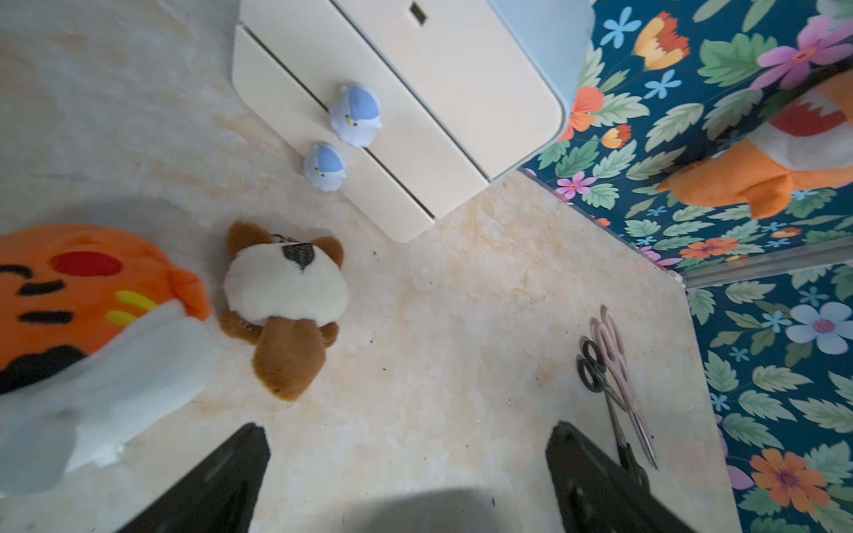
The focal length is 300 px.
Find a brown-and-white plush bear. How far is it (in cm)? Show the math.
Position in the image: (285, 285)
Edges: (267, 387), (292, 239)
Span in the image = √((292 - 267)² + (387 - 239)²) = 150 px
Actual span ≈ 8.3 cm
Distance from the camera = focal length · actual span / span in the image = 300 · 8.3 / 150 = 16.6 cm
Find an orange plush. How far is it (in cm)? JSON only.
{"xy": [762, 169], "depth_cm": 31.9}
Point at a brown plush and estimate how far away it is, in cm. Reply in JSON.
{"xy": [291, 343], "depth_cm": 17.0}
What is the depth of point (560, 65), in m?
0.15
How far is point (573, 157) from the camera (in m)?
0.44
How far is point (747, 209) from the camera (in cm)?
50.3
